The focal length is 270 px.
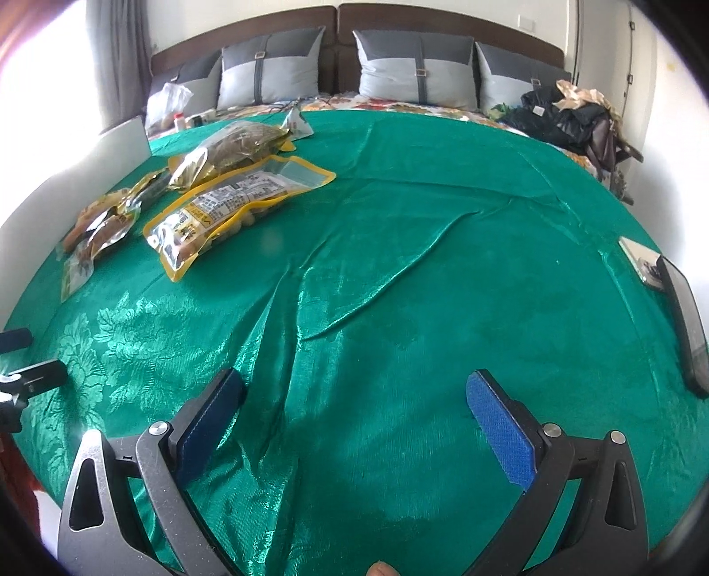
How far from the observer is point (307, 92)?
102.6cm

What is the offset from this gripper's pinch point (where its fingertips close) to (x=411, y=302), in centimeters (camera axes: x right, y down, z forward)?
(3.1, -3.2, 1.1)

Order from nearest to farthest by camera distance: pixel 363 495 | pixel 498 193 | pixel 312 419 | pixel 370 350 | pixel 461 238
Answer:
pixel 363 495
pixel 312 419
pixel 370 350
pixel 461 238
pixel 498 193

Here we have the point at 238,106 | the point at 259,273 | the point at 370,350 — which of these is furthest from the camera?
the point at 238,106

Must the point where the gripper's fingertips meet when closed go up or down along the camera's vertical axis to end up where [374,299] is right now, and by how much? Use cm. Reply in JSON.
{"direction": "up", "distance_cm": 3.3}

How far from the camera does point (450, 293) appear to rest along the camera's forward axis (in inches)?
5.67

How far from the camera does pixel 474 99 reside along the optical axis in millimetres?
946

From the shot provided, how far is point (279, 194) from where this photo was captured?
18.8cm

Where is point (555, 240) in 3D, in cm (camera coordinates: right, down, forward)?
(17.4, -4.5, 18.0)

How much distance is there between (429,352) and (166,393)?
12.9 centimetres

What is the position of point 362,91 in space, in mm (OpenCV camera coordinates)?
(60, -938, 1013)

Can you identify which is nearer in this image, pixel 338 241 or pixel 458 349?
pixel 458 349

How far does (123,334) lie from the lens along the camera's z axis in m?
0.126

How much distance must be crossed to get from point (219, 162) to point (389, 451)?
0.247 m

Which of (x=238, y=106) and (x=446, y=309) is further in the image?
(x=238, y=106)

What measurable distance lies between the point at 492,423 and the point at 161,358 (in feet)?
0.513

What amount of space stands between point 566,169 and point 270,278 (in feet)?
1.595

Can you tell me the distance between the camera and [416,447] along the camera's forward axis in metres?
0.092

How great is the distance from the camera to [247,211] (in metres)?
0.173

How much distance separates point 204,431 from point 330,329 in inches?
2.97

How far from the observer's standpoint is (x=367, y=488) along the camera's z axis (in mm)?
82

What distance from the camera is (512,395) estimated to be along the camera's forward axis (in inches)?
4.06

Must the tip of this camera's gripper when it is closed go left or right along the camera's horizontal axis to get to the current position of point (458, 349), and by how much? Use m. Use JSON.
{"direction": "right", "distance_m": 0.051}

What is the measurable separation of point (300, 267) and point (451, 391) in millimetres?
107

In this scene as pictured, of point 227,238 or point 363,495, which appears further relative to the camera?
point 227,238

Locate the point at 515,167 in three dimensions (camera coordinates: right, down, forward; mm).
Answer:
(222, -169, 288)

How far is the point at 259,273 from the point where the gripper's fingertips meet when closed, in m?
0.078
